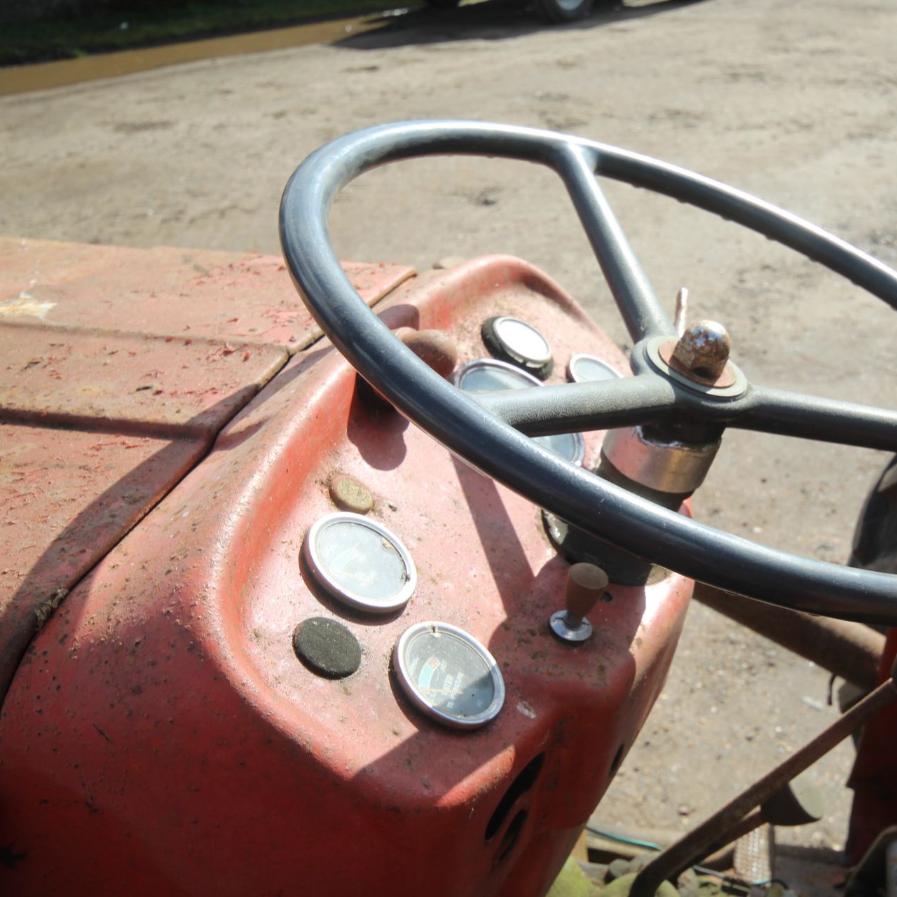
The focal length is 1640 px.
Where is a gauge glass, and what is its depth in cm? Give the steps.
Location: (516, 380)
Edge pixels: (468, 362), (582, 457)
Size in pixels = sqrt((582 - 468)^2 + (457 - 362)^2) = 148 px
Actual size ≈ 8.6 cm
Distance = focal length * actual size / size in pixels = 1640 * 8.6 / 148 = 95.3 cm
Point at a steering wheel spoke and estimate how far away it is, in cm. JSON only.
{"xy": [895, 432], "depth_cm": 83.1}
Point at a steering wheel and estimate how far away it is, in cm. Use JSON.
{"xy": [697, 404], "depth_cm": 78.5}
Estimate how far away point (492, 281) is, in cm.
102.9
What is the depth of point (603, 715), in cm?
81.9
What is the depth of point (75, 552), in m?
0.757
